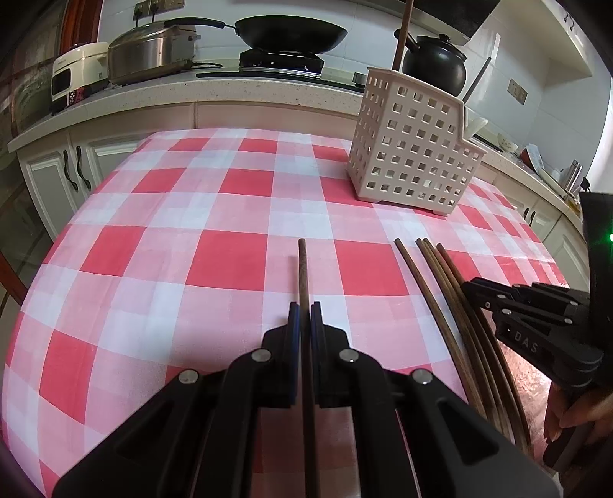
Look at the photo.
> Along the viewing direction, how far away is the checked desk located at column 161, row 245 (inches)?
Roughly 6.6 inches.
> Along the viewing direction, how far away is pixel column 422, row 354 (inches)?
Roughly 5.5 inches.
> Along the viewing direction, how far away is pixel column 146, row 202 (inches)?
Roughly 7.9 inches.
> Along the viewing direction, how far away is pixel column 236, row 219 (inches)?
Roughly 8.0 inches.
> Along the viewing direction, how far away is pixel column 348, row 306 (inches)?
Roughly 6.3 inches.
